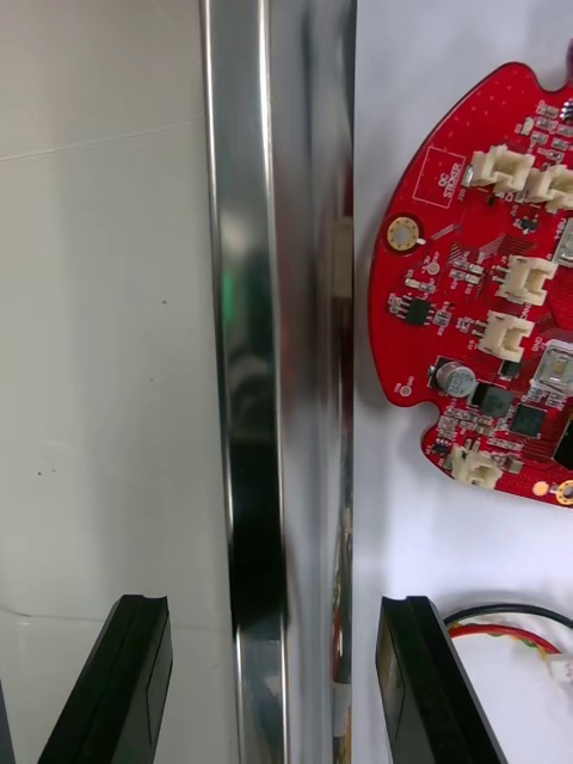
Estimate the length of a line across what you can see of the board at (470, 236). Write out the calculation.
True size ≈ 7.4 cm
Edge pixels: (470, 90), (470, 484)
Apparent size = 484 − 90 = 394 px
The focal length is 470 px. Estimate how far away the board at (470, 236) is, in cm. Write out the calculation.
Depth = focal length × true size ÷ apparent size = 470 × 7.4 ÷ 394 = 8.8 cm
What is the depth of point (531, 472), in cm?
10.3
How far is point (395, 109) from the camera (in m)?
0.096
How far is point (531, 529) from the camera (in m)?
0.113
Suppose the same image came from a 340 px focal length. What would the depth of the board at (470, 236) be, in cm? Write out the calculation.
Depth = focal length × true size ÷ apparent size = 340 × 7.4 ÷ 394 = 6.4 cm
